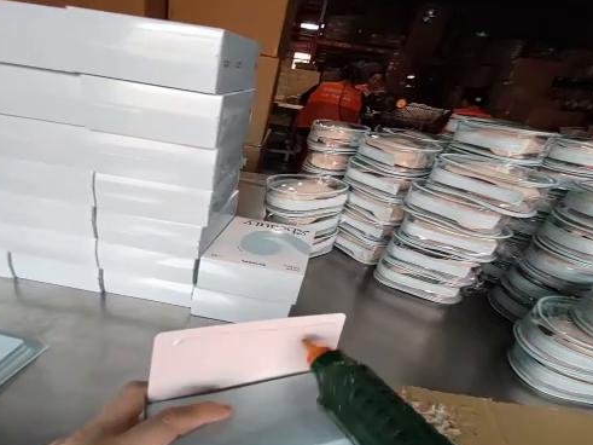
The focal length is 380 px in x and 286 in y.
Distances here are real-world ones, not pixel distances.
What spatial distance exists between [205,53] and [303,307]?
719 millimetres

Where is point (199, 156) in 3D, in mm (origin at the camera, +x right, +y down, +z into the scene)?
(-103, -93, 397)

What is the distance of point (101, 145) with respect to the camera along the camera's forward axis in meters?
0.41

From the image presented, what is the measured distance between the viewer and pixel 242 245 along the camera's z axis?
0.54 m

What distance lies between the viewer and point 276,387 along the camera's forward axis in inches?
9.97

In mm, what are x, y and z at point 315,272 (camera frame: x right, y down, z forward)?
(38, 146, 861)

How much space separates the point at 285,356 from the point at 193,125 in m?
0.28

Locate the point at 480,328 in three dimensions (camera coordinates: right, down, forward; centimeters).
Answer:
(33.3, 25.6, 72.2)

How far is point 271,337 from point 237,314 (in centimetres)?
30.1

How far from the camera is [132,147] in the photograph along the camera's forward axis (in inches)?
15.76

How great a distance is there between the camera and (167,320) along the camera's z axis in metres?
0.58

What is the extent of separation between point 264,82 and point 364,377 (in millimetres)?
1852

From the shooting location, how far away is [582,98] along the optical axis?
503.3cm

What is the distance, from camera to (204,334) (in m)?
0.23

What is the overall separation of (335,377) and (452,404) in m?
0.33

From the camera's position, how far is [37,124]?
1.307 feet

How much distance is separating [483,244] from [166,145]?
0.50m

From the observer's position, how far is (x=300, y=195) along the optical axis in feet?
2.31
